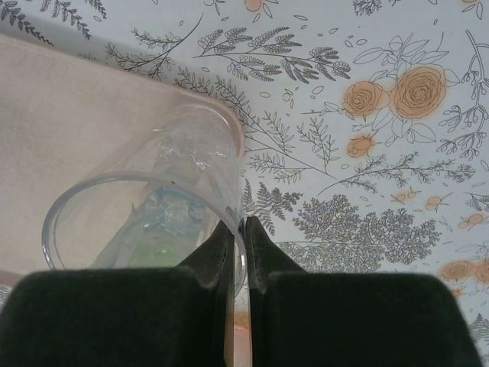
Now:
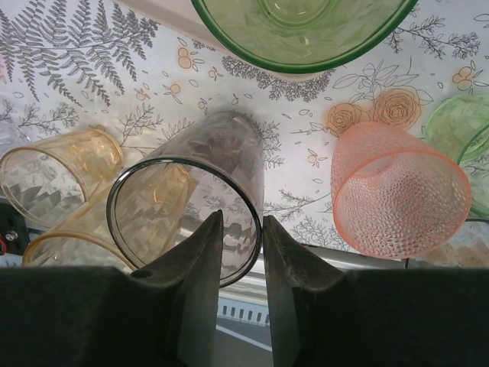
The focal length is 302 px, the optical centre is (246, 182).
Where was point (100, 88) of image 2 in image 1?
hidden
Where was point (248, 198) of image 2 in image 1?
moved
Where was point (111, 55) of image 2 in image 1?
hidden
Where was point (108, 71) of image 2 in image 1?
hidden
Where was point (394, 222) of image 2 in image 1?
out of view
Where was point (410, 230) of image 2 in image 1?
out of view
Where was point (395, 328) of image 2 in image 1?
on the gripper
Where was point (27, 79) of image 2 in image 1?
out of view
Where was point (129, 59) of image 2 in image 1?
hidden
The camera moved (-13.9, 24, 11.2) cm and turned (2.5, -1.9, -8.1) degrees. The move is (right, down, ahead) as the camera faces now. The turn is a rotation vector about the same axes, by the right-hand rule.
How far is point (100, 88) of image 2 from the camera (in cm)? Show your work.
Match in image 1: hidden, so can't triangulate
Depth by eye ≈ 27.1 cm
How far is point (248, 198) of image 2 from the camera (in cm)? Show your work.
Match in image 1: it moved, so can't triangulate
Depth by eye ≈ 14.1 cm
